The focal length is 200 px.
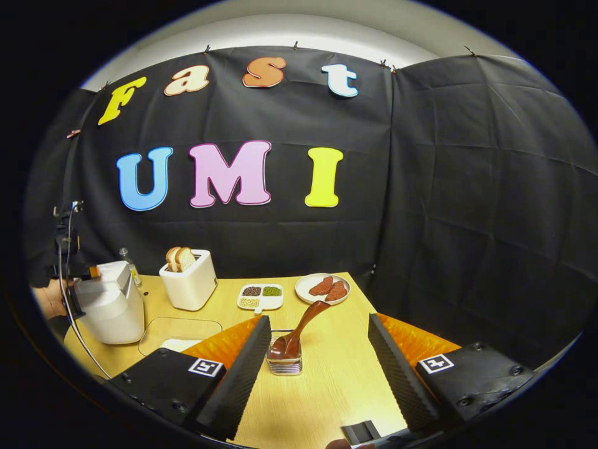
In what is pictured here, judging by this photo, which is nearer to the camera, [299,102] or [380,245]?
[299,102]

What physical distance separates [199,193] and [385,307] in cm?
116.7

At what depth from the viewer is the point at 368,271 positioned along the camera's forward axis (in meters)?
1.073

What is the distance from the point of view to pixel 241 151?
0.804m

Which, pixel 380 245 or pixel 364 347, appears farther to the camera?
pixel 380 245

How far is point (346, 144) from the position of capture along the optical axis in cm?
89.0

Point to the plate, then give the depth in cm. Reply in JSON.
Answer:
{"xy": [306, 287], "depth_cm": 72.1}

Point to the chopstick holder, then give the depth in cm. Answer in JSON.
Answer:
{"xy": [284, 362], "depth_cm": 31.5}

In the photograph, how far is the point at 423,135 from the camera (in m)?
0.739

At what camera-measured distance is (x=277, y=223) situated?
903mm

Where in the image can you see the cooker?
(110,305)

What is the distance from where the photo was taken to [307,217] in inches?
36.42

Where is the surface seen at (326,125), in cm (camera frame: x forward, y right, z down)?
(84.9, 12.0, -54.2)

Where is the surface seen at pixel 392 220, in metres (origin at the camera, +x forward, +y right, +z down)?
(0.944, 0.476, -0.025)

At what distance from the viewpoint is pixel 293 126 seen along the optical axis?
824 millimetres

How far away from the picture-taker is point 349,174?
924 mm

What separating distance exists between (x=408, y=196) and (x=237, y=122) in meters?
0.902

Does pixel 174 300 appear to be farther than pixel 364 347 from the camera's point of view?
Yes

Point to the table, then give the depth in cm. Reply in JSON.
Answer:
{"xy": [329, 380], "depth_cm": 30.9}

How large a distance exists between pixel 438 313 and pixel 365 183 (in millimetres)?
812

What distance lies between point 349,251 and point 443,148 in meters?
0.754
